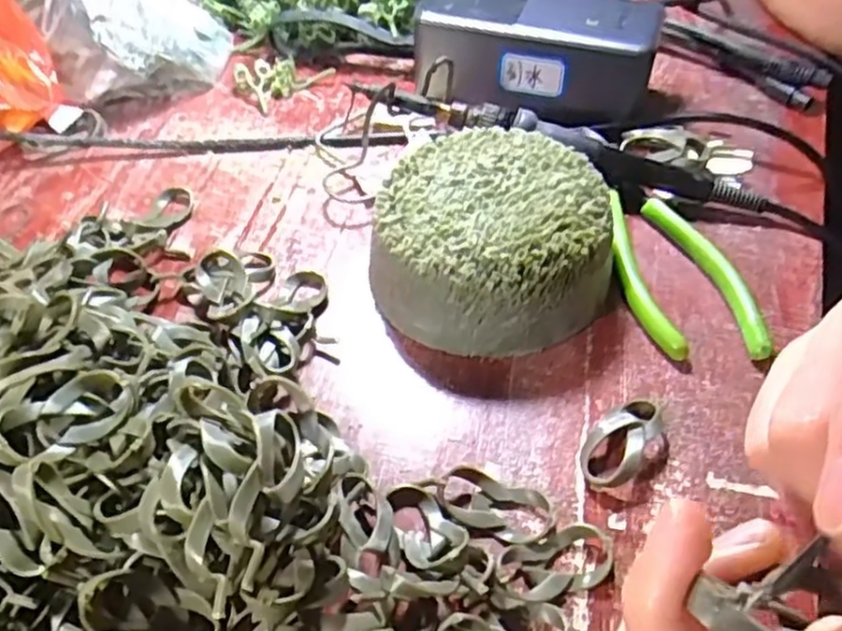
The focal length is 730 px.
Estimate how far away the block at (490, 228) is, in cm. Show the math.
Edges: (369, 242), (611, 242)
Real span ≈ 10.9 cm
Apparent span = 611 - 369 = 242 px
Distance = focal length · real span / apparent span = 730 · 10.9 / 242 = 32.9 cm
